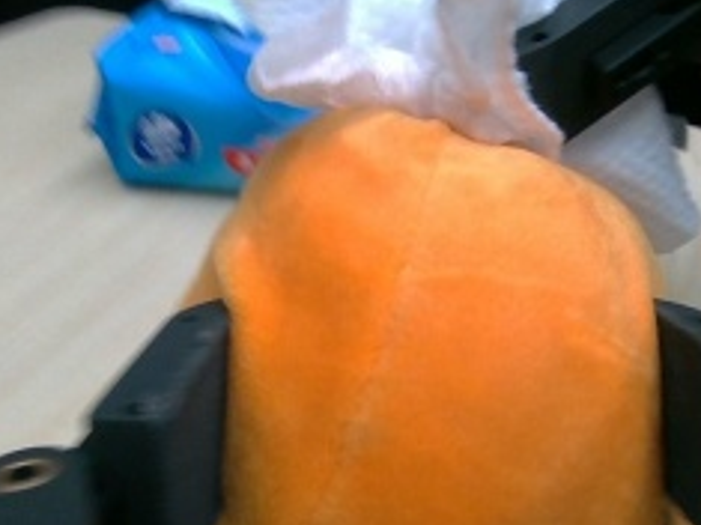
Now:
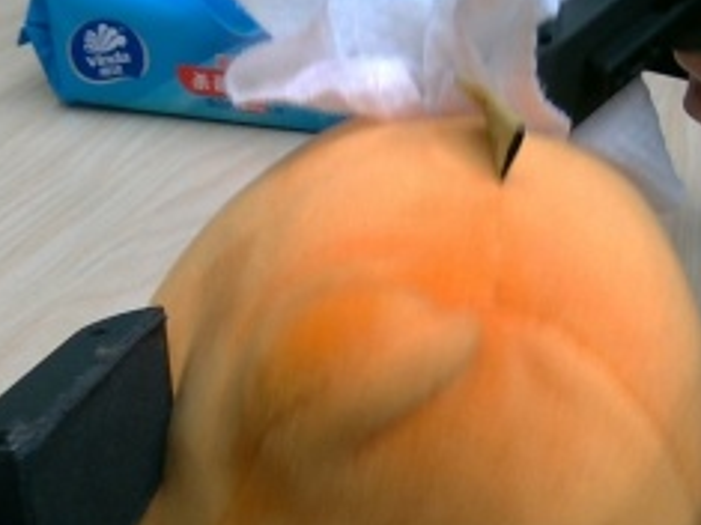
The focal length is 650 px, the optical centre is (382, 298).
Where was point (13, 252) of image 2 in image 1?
[68, 328]
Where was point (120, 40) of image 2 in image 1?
[172, 126]
